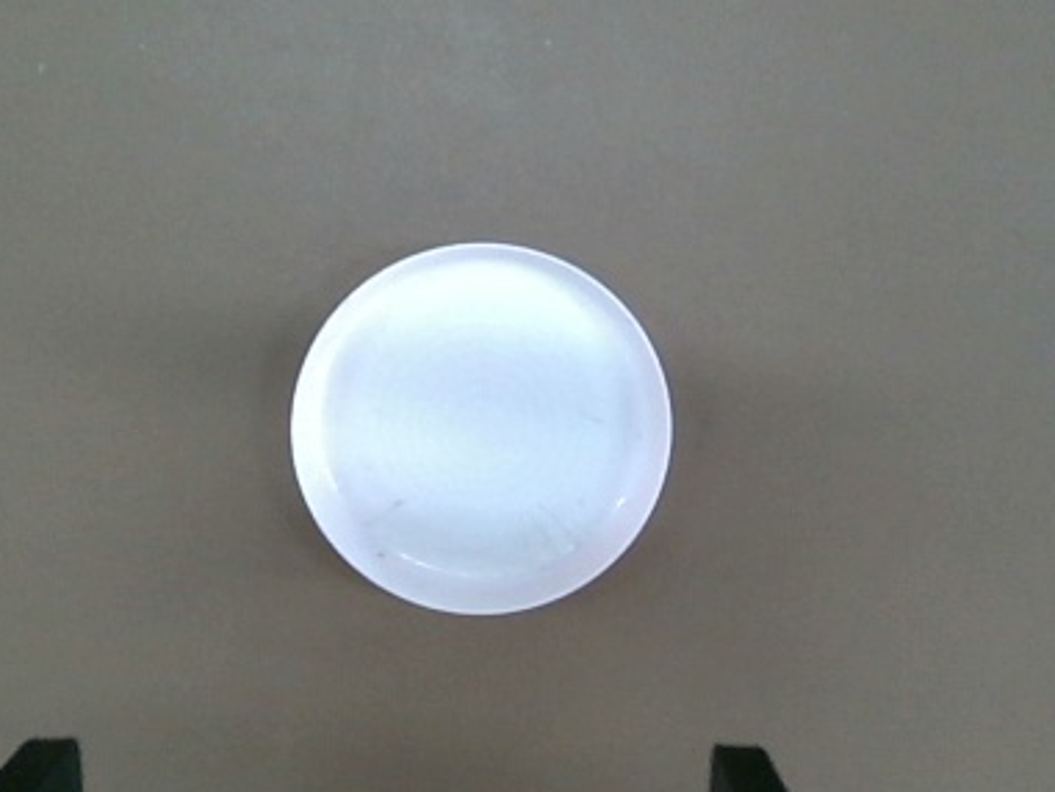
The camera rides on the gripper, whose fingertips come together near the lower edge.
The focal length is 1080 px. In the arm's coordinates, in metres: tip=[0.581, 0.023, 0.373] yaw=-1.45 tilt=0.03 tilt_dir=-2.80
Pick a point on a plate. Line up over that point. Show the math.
Plate: at (480, 402)
Going straight down, the gripper lands at: (443, 393)
Offset right in the image ≈ 0.019 m
Offset up in the image ≈ -0.004 m
Image right, in the arm's axes = (cos(yaw), sin(yaw)) = (cos(-1.45), sin(-1.45)) = (0.121, -0.993)
Image up, in the arm's axes = (-sin(yaw), cos(yaw)) = (0.993, 0.121)
Move = offset right · image right + offset up · image up = 0.019 · (0.121, -0.993) + (-0.004) · (0.993, 0.121) = (-0.002, -0.019) m
New position = tip + move = (0.581, 0.023) + (-0.002, -0.019) = (0.579, 0.004) m
Length of the move = √((-0.002)² + (-0.019)²) = 0.019 m
Lined up before moving (within 0.02 m)? 0.019 < 0.02, so yes
